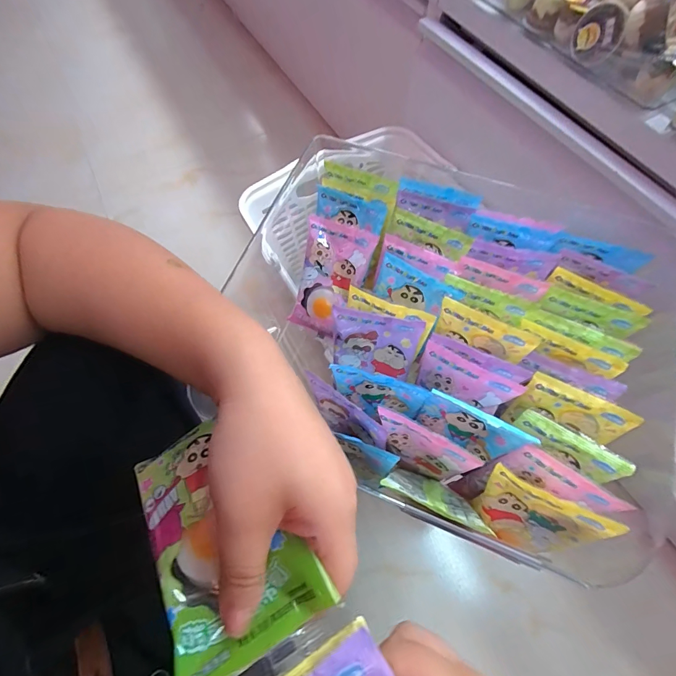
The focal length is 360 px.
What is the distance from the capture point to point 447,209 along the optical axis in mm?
350

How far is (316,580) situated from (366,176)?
331 mm

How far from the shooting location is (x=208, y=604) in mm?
159

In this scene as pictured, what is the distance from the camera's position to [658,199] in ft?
1.152

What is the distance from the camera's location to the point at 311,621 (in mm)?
154

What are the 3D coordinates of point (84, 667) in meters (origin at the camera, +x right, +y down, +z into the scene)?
(-0.178, 0.231, 0.255)

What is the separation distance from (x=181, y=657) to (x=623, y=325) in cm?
36.3

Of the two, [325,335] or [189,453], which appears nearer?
[189,453]

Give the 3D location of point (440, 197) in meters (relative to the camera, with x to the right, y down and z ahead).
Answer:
(0.097, -0.134, 0.345)

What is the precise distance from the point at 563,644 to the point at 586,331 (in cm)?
47.0

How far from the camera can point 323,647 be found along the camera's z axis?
149mm

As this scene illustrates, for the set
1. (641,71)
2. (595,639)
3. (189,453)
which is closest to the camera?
(189,453)

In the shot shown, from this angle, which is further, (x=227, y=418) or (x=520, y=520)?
(x=520, y=520)

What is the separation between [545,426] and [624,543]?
0.431 metres

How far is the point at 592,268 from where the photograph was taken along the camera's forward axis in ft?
1.038

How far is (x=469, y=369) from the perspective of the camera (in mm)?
286

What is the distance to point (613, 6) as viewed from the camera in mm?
322

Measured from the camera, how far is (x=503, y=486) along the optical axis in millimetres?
261

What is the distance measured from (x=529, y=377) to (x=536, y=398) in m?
0.021

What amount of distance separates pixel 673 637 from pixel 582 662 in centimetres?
12.3

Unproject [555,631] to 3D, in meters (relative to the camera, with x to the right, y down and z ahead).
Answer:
(0.293, 0.396, 0.490)

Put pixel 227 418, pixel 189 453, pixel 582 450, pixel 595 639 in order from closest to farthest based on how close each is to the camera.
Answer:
pixel 227 418, pixel 189 453, pixel 582 450, pixel 595 639

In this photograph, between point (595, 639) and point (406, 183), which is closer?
point (406, 183)
